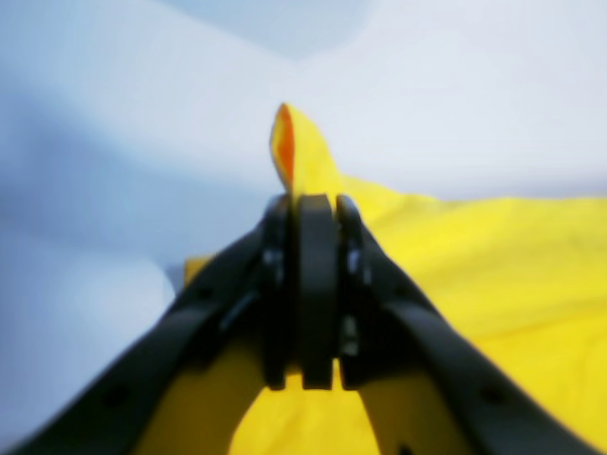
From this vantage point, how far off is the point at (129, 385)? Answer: 6.3 cm.
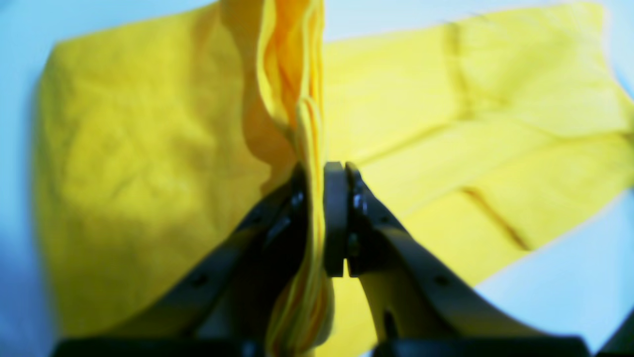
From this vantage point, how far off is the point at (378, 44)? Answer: 20.3 cm.
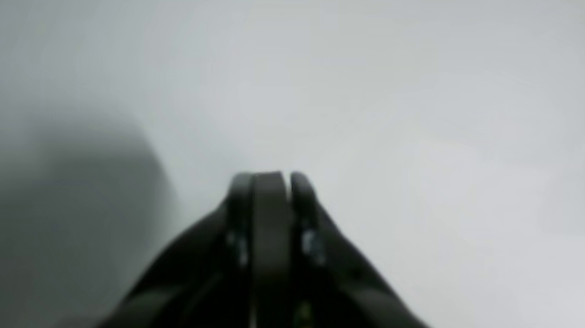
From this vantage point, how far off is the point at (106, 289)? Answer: 17.8 cm.
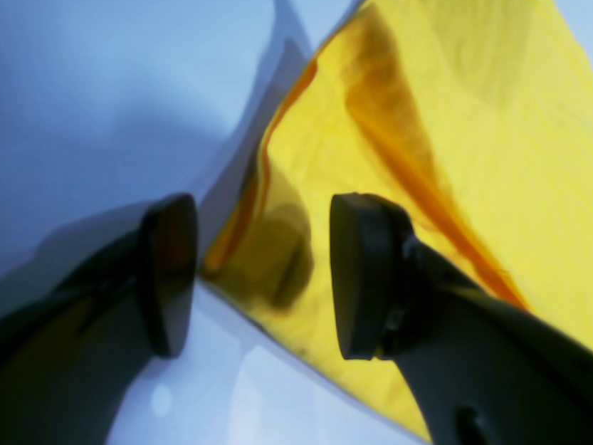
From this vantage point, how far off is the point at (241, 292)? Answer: 12.8 cm.
